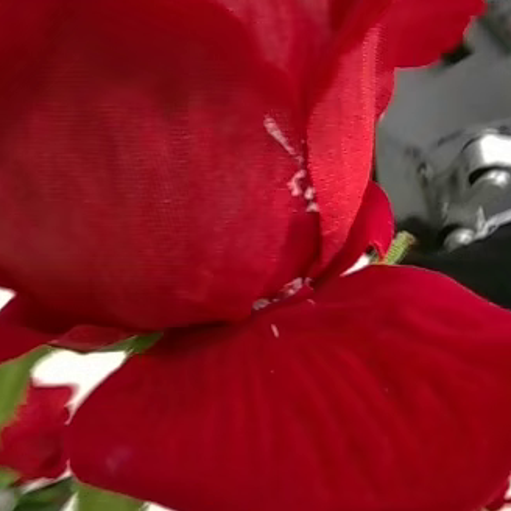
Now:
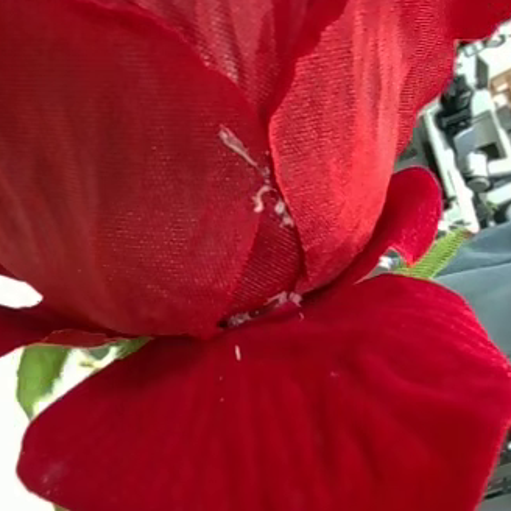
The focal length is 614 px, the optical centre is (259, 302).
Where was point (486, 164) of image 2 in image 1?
out of view
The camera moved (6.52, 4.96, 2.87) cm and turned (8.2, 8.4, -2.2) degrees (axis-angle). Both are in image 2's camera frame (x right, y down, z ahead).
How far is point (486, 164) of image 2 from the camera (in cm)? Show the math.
In image 1: out of view, so can't triangulate
Depth by eye ≈ 216.7 cm
